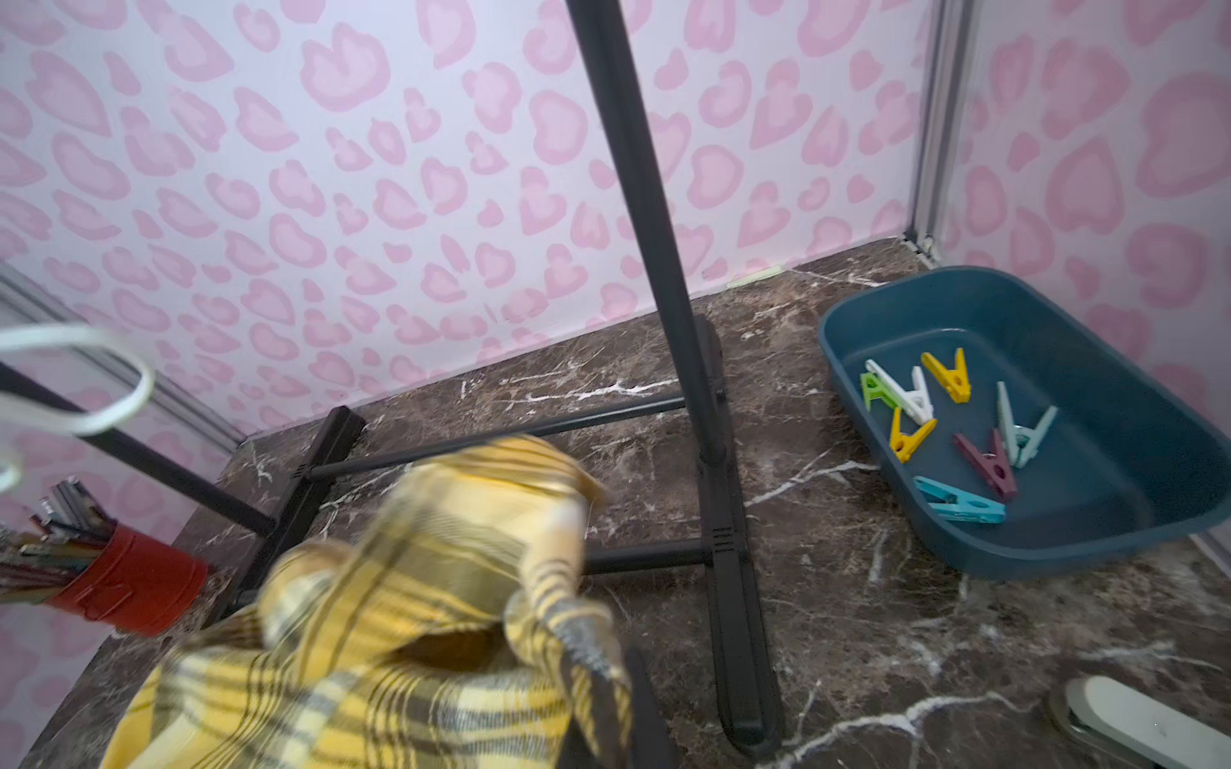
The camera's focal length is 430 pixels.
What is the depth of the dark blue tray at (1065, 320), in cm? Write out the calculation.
Physical size ≈ 24.3 cm
Edges: (983, 268), (1084, 569)
Apparent size = √((1084 - 983)² + (569 - 268)²) = 317 px
Distance = focal length · physical size / apparent size = 430 · 24.3 / 317 = 33.0 cm
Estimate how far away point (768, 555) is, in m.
0.352
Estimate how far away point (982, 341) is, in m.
0.399
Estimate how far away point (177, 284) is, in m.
0.620
